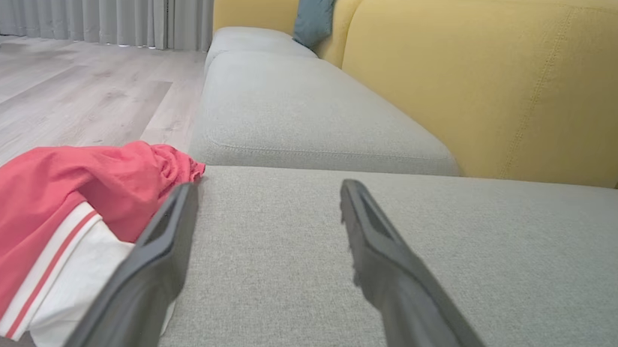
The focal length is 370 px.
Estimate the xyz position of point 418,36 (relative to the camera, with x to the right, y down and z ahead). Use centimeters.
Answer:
(31.2, -39.4, 107.1)

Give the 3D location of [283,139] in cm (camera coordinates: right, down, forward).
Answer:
(-5.1, -6.7, 70.9)

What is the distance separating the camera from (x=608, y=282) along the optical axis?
38.0 centimetres

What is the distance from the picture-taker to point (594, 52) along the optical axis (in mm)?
667

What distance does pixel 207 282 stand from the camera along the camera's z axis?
0.292 meters

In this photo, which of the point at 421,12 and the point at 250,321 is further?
the point at 421,12

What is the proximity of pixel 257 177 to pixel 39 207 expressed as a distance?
288 millimetres

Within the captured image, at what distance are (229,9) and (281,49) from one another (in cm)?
129.6

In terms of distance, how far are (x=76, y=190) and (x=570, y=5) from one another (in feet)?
2.710

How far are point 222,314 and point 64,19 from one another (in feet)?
13.132

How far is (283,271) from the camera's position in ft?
1.039

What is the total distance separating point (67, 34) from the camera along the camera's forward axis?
10.586 ft

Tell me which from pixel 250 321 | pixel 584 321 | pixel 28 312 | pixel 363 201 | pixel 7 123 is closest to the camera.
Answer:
pixel 363 201

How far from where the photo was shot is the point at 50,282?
21.0 centimetres

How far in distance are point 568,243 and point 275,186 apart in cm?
33.5

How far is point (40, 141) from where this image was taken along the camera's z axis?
126.7 cm

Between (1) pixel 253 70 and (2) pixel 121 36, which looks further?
(2) pixel 121 36

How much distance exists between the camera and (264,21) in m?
2.744

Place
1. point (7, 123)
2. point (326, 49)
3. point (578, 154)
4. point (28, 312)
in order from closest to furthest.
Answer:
point (28, 312), point (578, 154), point (7, 123), point (326, 49)

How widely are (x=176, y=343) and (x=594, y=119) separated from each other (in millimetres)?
813

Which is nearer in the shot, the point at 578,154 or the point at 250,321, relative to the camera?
the point at 250,321

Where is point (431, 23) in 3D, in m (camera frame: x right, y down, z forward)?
(0.330, -0.408, 1.015)

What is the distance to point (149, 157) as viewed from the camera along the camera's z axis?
33.5 cm
